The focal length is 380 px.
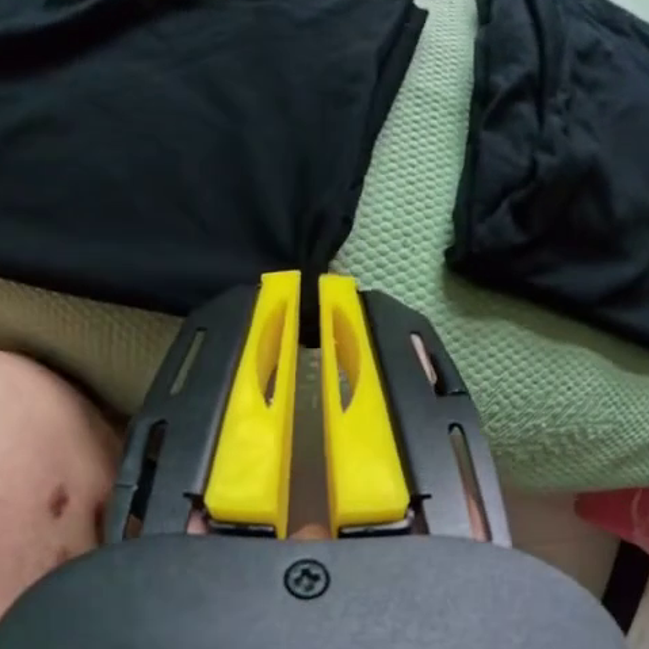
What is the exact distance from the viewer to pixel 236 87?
8.12 inches

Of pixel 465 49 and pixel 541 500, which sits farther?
pixel 541 500

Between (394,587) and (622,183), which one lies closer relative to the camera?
(394,587)

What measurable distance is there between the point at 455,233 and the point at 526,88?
124 millimetres

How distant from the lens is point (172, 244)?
7.51 inches

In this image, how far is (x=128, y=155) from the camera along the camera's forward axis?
0.628 feet

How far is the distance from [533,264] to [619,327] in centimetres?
9.9

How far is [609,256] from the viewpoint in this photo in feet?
0.700

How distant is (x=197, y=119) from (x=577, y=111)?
25.9cm

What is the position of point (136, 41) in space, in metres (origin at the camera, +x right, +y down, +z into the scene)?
(-0.135, -0.198, 0.202)

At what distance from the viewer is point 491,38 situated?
21.4 cm

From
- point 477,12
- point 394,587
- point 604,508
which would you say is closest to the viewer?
point 394,587

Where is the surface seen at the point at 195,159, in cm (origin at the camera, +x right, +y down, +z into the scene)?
(-7.4, -9.4, 19.7)

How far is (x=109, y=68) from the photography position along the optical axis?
0.197 meters

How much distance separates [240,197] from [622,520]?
93.4 cm

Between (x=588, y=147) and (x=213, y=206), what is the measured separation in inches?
9.45

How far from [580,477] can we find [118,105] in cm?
45.0

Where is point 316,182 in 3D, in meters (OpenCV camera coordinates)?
(-0.005, -0.080, 0.204)

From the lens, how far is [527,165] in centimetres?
19.8

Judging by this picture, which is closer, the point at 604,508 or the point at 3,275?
the point at 3,275

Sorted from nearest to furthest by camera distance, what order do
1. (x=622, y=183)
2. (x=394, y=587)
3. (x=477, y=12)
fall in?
(x=394, y=587), (x=622, y=183), (x=477, y=12)

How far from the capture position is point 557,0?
209 millimetres

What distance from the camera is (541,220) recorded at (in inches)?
7.49
